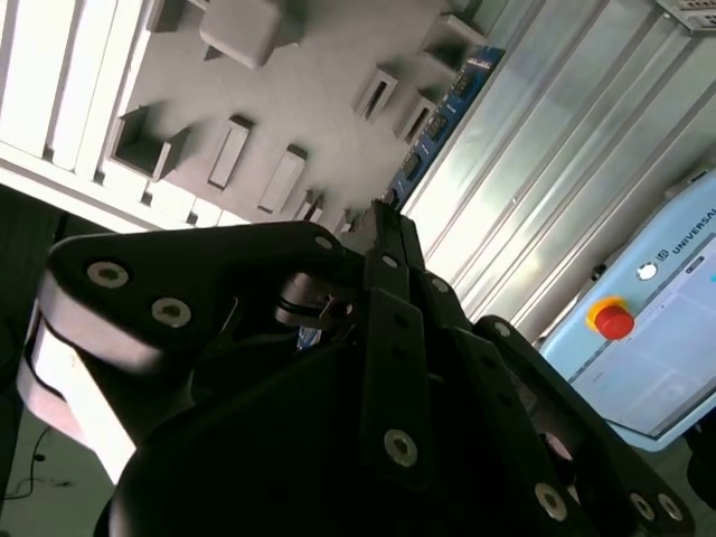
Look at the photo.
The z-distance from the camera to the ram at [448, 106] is 17cm.
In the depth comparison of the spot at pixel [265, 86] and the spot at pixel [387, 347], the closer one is the spot at pixel [387, 347].
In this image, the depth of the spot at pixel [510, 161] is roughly 36cm.
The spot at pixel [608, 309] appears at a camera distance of 38cm.
